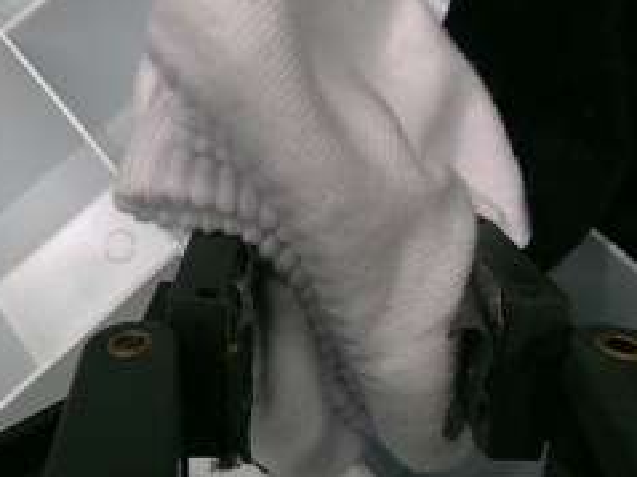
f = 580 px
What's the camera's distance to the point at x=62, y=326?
approximately 17.7 centimetres

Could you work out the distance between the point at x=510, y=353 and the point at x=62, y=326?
approximately 14.9 centimetres

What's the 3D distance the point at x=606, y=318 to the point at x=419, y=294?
approximately 6.6 centimetres

